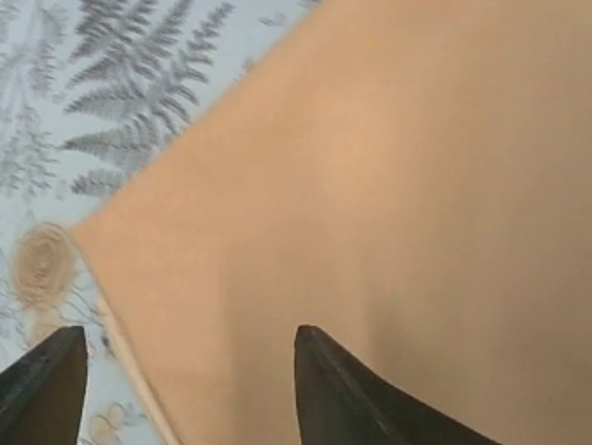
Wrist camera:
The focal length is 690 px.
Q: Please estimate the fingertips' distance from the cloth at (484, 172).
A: 0.126 metres, roughly.
